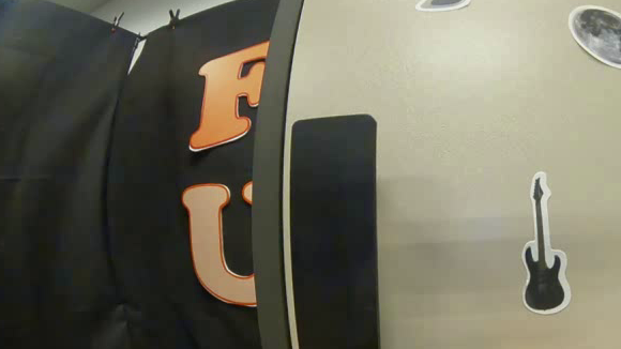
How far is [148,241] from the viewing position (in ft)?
2.667

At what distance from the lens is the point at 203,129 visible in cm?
82.4

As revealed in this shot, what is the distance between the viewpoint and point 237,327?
70.0 centimetres

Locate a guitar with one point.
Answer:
[545,252]

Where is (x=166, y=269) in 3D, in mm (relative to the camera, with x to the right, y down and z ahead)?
(-363, 237, 781)

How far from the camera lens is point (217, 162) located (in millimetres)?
793

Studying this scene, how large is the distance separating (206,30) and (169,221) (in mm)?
610

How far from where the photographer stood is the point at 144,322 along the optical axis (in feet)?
2.519

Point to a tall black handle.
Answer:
[338,279]

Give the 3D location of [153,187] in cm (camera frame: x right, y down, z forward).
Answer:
(-40.5, 1.9, 84.1)

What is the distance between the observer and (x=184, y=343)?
2.381 feet

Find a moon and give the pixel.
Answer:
(608, 38)

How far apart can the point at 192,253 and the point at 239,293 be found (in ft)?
0.516

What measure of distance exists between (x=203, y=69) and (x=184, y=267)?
565 millimetres

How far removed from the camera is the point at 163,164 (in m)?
0.845

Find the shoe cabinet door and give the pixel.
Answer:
(463, 161)

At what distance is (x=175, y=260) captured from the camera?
778mm
